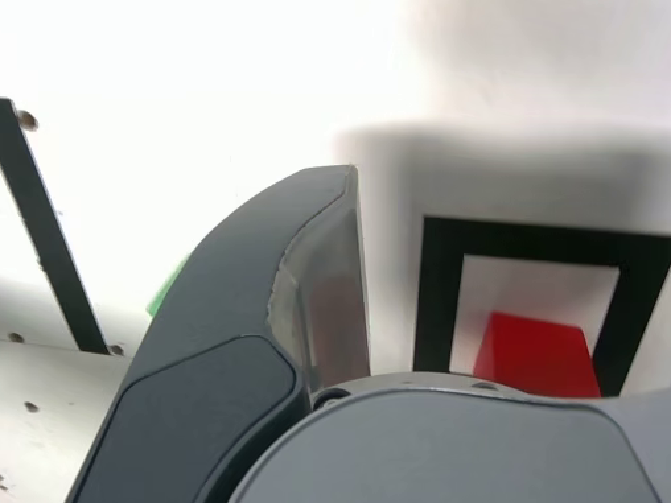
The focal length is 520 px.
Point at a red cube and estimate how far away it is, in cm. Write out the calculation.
Location: (538, 353)
Edges: (481, 346), (591, 366)
Apparent span = sqrt((591 - 481)**2 + (366 - 346)**2) = 112 px
Physical span ~ 4.4 cm
Depth = focal length * physical span / apparent span = 520 * 4.4 / 112 = 20.4 cm
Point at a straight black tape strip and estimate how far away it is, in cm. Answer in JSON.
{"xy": [38, 226], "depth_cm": 24.7}
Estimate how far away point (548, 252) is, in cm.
20.7
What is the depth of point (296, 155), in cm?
20.3
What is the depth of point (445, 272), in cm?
22.1
